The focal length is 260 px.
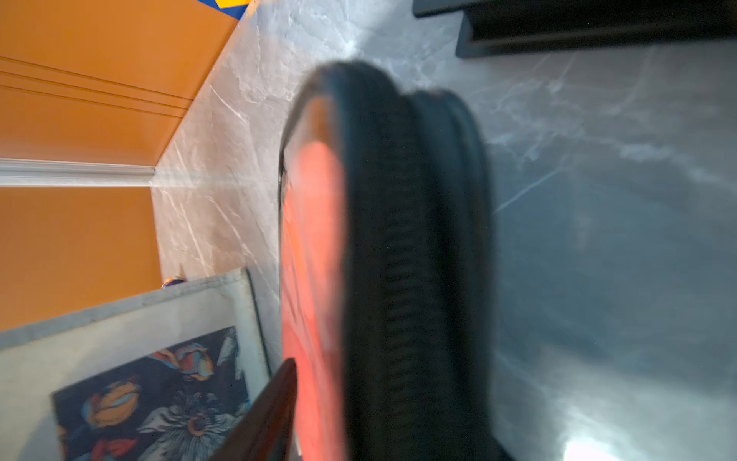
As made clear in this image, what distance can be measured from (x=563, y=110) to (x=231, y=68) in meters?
0.324

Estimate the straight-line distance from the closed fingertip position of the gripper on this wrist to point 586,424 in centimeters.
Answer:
8.5

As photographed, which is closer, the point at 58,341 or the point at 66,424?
the point at 66,424

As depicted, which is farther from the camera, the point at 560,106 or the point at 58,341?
the point at 58,341

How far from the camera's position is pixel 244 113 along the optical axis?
0.912ft

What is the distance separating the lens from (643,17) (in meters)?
0.075

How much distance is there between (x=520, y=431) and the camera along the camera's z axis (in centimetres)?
11.2

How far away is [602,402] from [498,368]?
0.112 feet

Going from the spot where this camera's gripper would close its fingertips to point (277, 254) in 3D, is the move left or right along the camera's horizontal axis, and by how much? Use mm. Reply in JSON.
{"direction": "left", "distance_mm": 82}

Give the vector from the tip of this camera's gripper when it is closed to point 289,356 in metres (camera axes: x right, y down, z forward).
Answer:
(-0.036, 0.009, 0.032)

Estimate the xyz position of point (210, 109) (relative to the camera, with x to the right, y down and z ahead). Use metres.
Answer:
(-0.202, -0.145, 0.347)

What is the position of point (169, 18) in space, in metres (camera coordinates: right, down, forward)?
(-0.218, -0.221, 0.294)

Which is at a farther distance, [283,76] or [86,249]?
[86,249]

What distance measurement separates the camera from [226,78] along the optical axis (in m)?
0.306

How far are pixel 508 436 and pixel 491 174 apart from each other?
0.358 ft

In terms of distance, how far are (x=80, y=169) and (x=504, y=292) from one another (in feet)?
2.966

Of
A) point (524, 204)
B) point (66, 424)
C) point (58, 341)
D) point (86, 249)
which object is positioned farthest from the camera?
point (86, 249)

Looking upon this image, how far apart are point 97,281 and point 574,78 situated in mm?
915

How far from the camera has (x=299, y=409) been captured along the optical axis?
10.6 centimetres

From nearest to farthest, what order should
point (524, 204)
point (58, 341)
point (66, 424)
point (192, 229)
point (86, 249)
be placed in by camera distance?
point (524, 204) < point (66, 424) < point (58, 341) < point (192, 229) < point (86, 249)

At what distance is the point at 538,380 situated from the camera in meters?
0.105

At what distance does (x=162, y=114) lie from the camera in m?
0.475

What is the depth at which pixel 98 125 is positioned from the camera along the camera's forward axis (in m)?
0.471

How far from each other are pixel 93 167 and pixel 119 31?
50.6 cm

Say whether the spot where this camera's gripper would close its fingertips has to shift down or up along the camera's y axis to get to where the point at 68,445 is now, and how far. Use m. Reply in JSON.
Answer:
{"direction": "down", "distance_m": 0.072}

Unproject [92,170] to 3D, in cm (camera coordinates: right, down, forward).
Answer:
(-65.8, -12.6, 63.4)

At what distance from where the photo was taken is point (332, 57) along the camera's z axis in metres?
0.176
